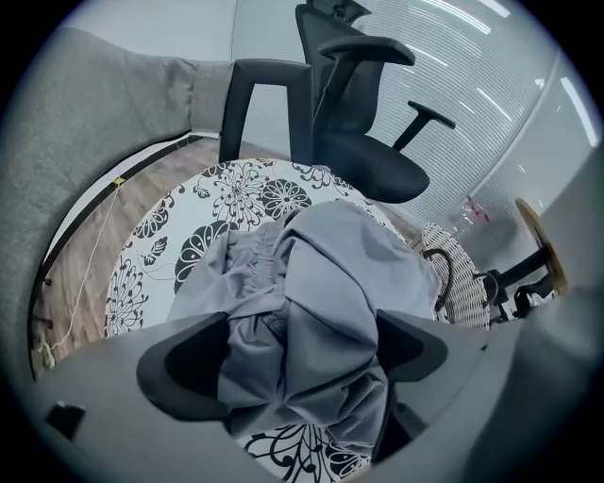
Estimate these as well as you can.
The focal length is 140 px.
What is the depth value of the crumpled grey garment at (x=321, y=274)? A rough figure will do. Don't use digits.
nine centimetres
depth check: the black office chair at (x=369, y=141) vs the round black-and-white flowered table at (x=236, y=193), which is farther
the black office chair
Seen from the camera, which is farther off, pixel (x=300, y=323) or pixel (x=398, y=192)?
pixel (x=398, y=192)
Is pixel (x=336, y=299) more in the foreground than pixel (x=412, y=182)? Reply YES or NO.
YES
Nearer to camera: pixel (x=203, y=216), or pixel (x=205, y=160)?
pixel (x=203, y=216)
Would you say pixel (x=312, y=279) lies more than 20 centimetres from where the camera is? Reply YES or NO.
NO
